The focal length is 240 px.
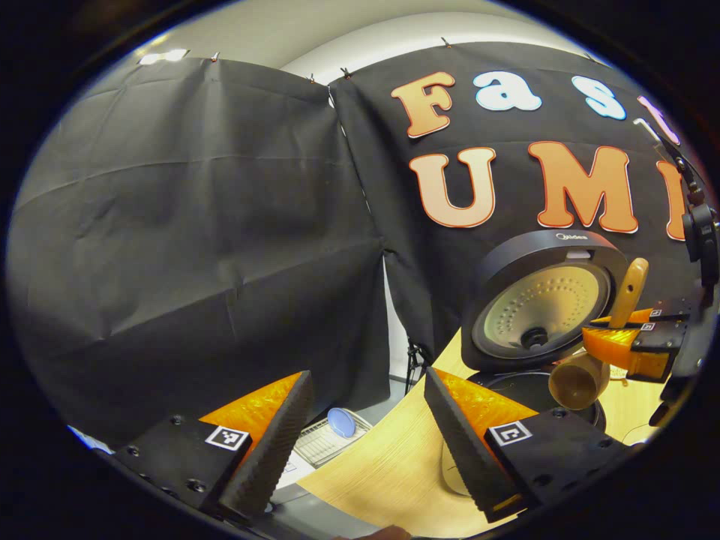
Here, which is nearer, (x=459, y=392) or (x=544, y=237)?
(x=459, y=392)

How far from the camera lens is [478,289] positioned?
0.232m

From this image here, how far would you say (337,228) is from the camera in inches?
35.31

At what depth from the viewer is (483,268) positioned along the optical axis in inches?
9.38

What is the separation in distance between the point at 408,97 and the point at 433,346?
137.4 centimetres

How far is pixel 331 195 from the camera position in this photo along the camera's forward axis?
0.891m

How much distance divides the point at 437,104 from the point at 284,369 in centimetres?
119.7

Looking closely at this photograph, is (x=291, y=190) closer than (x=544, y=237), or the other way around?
(x=544, y=237)

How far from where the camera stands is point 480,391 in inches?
4.12

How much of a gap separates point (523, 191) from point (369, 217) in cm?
67.6

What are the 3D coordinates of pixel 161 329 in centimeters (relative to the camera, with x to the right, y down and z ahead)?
(-45.6, 15.4, 39.3)

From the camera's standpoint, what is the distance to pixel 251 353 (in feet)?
1.904

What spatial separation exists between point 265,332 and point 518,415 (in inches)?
25.82

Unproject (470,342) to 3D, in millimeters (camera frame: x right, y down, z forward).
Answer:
(152, 113, 290)

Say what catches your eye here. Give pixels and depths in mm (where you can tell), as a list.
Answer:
- pale wooden table (391, 472)
- black round rice cooker (541, 315): 244 mm

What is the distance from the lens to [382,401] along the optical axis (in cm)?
126.5

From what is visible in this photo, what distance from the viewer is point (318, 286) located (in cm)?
78.2

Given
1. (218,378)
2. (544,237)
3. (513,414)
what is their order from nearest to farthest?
(513,414)
(544,237)
(218,378)
